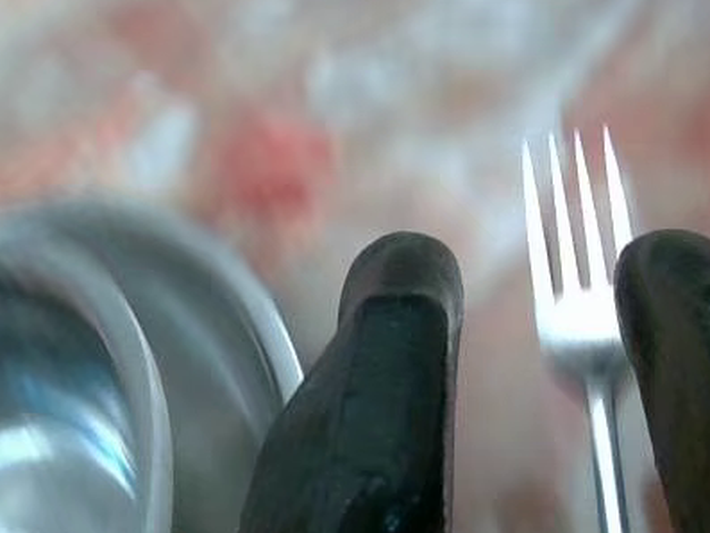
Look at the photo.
The silver metal fork @ (591, 380) vs the spot at pixel (410, 27): is the first one farther from the camera? Yes or no?
Answer: no
Give me the depth of the spot at pixel (231, 133).
Answer: 22.2 centimetres
Tell me the distance from the camera to the spot at pixel (97, 16).
Answer: 29.9 centimetres
If I drew a straight line from the spot at pixel (455, 269) to the silver metal fork @ (591, 380), how long would it be?
Answer: 4.8 centimetres
Which one is more in the foreground, the spot at pixel (455, 269) or the spot at pixel (344, 118)?
Answer: the spot at pixel (455, 269)
What is the depth value of the spot at pixel (211, 358)?
Answer: 13.4 centimetres
So how far is the spot at pixel (231, 133) from the spot at pixel (410, 27)?
Answer: 6.4 centimetres
